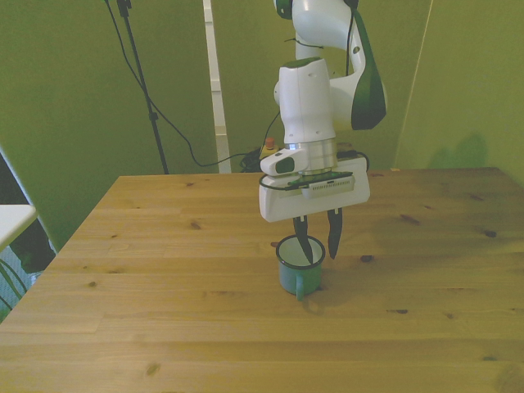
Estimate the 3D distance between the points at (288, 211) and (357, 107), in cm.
21.1
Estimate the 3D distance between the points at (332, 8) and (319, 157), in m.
0.326
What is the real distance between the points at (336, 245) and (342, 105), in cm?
24.6
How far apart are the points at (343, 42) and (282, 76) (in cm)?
21.9
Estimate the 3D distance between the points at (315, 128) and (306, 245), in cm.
20.2
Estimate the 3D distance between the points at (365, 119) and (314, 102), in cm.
11.5
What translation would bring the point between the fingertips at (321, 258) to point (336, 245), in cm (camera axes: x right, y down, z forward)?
2.5, -2.6, -1.1
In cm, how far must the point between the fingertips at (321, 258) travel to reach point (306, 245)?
4.8
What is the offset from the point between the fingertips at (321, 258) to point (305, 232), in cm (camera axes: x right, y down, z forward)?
-3.3, -5.0, -2.9
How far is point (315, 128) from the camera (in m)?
0.497
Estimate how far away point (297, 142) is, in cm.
50.6
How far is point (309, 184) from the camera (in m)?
0.539
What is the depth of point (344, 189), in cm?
55.2
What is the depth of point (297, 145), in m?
0.507
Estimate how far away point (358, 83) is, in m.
0.539
